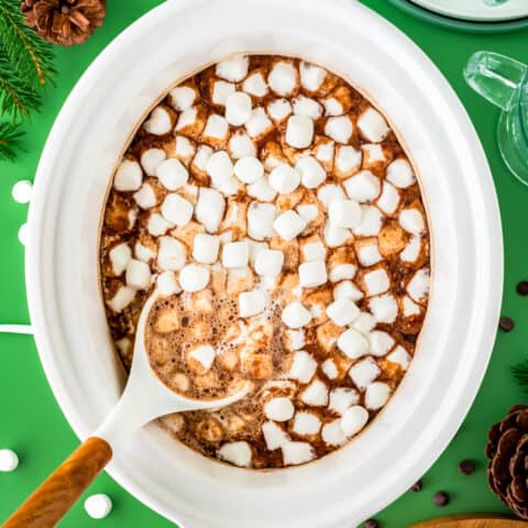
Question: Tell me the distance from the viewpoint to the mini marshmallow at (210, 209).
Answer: Close to 53.1 cm.

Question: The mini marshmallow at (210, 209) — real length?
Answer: It comes to about 1.8 cm.

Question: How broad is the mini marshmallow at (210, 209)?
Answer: About 1.2 cm across.

